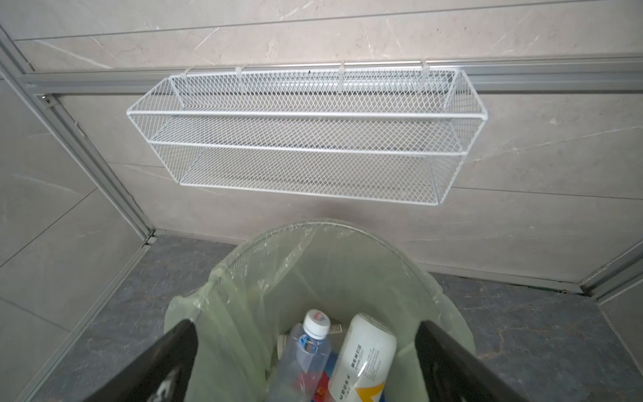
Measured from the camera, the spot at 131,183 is 61.8 cm away.
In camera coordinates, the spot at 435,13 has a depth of 27.4 cm.
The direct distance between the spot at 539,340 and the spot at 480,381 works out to 59.3 cm.
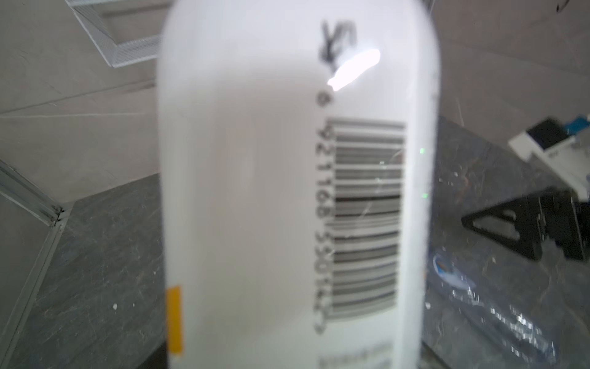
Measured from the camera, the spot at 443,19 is 63.8 cm away.
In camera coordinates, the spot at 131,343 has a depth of 32.6 cm.
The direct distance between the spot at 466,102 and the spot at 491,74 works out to 9.2 cm.
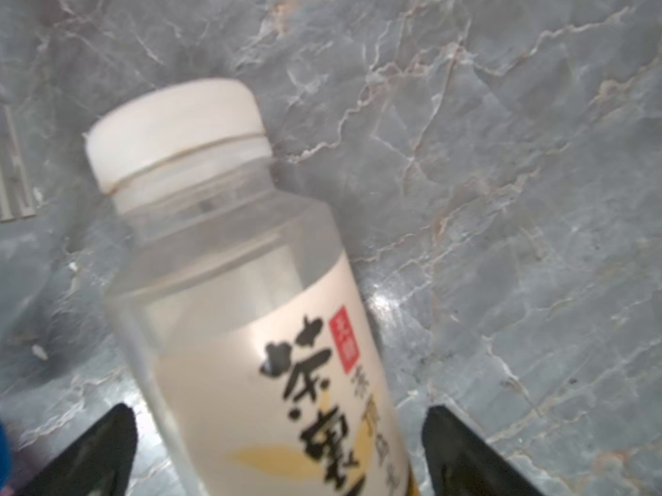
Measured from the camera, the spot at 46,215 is 9.3 cm away.
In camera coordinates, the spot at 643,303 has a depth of 14.1 cm.
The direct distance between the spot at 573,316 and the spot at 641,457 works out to 6.8 cm.
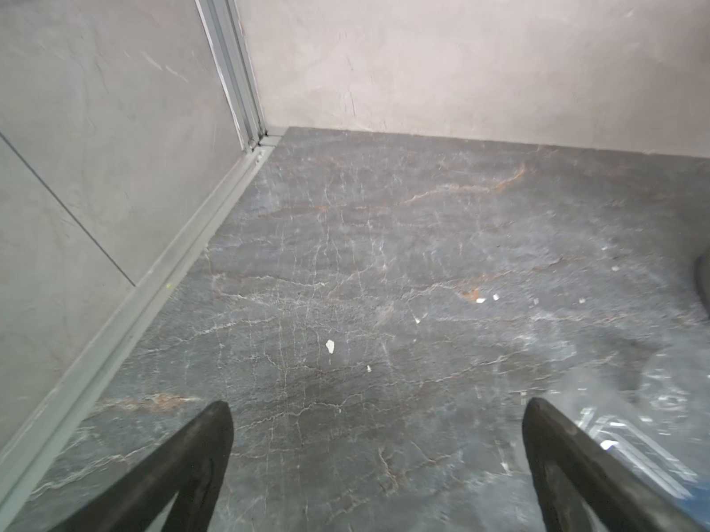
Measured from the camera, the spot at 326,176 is 37.3 cm away.
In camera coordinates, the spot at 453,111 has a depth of 42.0 cm.
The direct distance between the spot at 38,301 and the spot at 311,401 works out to 23.2 cm.
